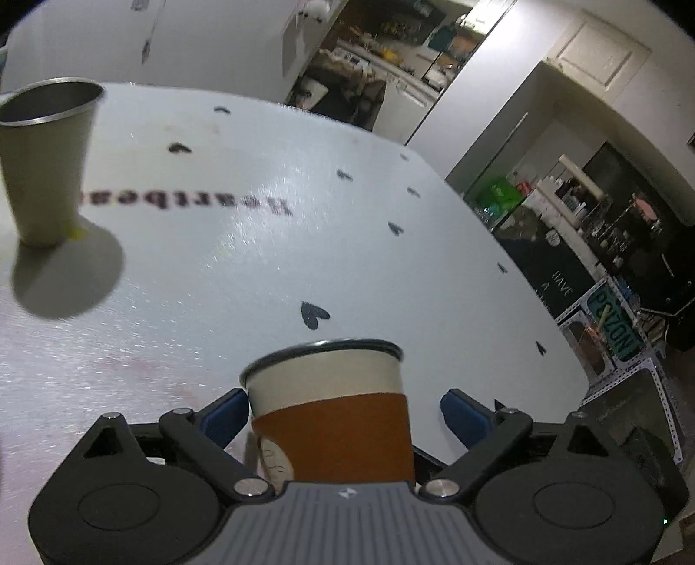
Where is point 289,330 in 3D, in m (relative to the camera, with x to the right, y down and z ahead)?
(-0.040, 0.009, 0.224)

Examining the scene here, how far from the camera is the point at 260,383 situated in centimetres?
11.7

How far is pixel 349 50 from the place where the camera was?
217.6 cm

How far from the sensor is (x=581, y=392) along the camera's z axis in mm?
433

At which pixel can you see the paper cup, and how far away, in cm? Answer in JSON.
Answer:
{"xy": [329, 412], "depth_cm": 10.5}

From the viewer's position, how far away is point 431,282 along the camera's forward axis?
364 millimetres

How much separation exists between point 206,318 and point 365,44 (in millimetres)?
3070

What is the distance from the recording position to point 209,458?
0.232 ft

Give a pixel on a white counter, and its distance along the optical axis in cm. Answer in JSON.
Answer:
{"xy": [347, 243], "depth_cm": 32.5}

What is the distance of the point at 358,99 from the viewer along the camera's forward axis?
119.1 cm

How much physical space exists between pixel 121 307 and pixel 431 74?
2348mm

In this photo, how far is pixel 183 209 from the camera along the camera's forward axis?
0.240m

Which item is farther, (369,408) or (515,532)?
(369,408)

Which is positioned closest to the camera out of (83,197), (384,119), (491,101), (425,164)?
(83,197)

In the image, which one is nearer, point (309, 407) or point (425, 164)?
point (309, 407)

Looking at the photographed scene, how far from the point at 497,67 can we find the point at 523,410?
1.926 meters

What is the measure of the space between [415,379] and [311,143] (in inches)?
15.51

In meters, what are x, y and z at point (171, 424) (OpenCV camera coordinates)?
(-0.053, 0.032, 0.084)

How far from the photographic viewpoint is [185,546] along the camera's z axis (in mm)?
42

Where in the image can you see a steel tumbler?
[45, 160]
